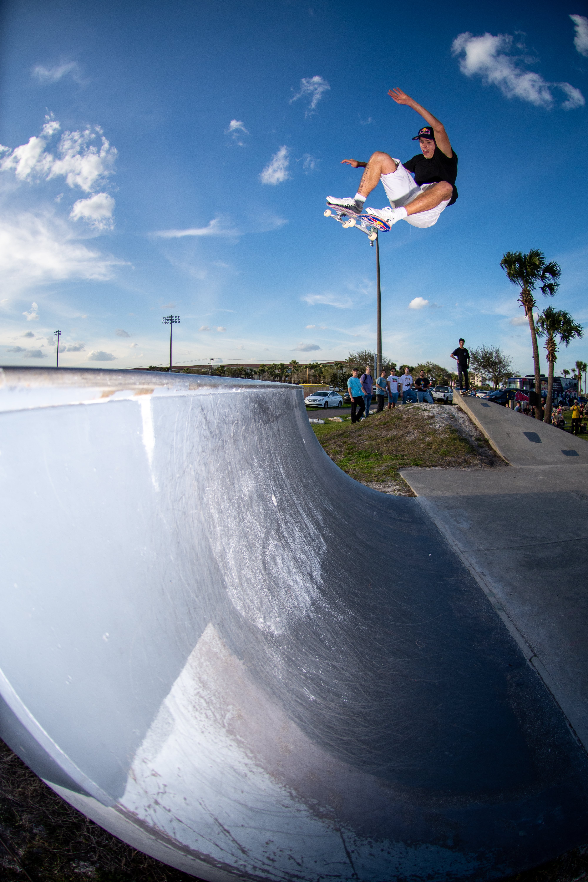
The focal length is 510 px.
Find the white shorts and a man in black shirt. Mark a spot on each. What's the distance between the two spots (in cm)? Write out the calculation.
White shorts: pixel (409, 192), depth ≈ 446.9 cm
Man in black shirt: pixel (399, 180), depth ≈ 442.4 cm
Gap in the image plane ≈ 12.7 cm
Depth gap = 446.9 - 442.4 = 4.5 cm
Straight-line distance = √(gap in the image plane² + depth gap²) = √(12.7² + 4.5²) = 13.5 cm
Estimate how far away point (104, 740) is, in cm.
122.4
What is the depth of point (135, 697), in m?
1.244
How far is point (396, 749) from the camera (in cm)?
136.9
